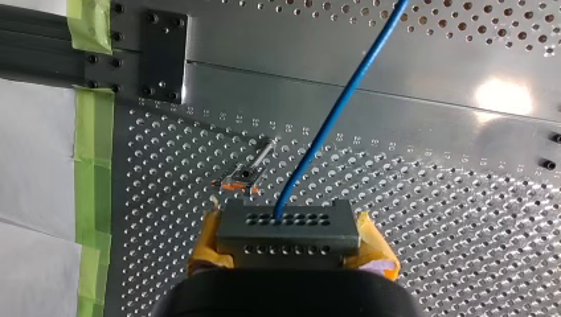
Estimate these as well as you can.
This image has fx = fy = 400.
(1) Find the real distance, not the image one, between the point at x=373, y=64 and the point at x=21, y=116. (in m)
Solution: Roughly 0.439m.
(2) nearer the camera? the point at x=373, y=64 or the point at x=122, y=293
Solution: The point at x=373, y=64.
(3) As seen in the photo, which lies farther from the camera: the point at x=340, y=33 or the point at x=21, y=116?
Solution: The point at x=21, y=116.
(4) What's the z-distance of the point at x=461, y=188 from the camera? (in m)
Solution: Roughly 0.455m.
(5) How far away does the point at x=529, y=120 sit from the point where this was shot? (in m)
Solution: Roughly 0.426m.
